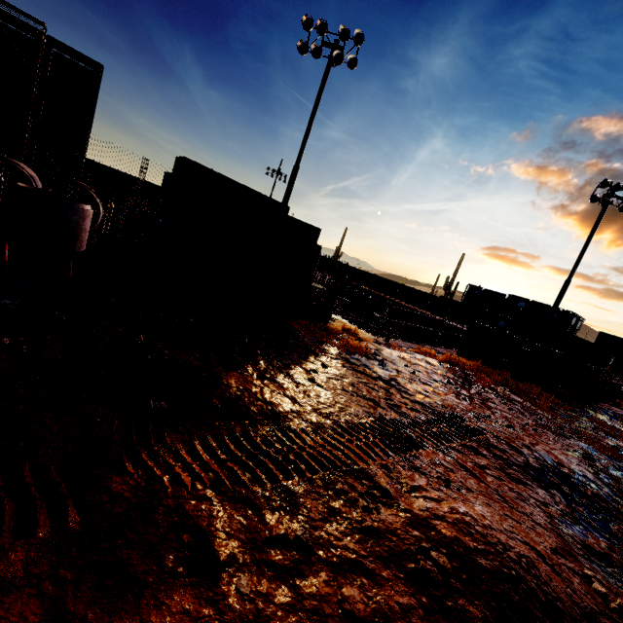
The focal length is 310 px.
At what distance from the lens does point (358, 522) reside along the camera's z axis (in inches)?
104

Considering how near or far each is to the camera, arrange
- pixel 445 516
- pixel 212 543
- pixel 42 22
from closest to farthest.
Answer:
pixel 212 543 < pixel 445 516 < pixel 42 22

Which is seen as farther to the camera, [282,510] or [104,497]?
[282,510]

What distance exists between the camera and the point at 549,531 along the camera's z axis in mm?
3533

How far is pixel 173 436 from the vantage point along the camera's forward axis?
2.95 meters

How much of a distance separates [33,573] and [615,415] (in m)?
18.9

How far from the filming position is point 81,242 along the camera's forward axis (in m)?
8.59

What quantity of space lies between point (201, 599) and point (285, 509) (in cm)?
92

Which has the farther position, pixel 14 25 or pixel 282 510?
pixel 14 25

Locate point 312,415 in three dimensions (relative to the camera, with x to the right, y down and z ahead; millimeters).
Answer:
(19, 1373, 4125)

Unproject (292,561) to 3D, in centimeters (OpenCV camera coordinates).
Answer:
(-13, 167, 208)

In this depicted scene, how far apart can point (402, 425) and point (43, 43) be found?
40.1 meters

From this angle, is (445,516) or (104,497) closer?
(104,497)

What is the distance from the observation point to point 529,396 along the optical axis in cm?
1065

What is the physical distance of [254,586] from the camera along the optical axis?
1.85m

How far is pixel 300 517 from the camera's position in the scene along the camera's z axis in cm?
250

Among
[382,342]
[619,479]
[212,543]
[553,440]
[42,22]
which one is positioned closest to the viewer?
[212,543]

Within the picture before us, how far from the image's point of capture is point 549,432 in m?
7.57

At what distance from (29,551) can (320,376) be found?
436cm

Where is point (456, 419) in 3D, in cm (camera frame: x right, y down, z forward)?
(265, 197, 572)

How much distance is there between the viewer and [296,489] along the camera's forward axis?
274cm

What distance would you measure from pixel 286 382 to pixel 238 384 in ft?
3.20

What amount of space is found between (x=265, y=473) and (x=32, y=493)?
1.64 meters
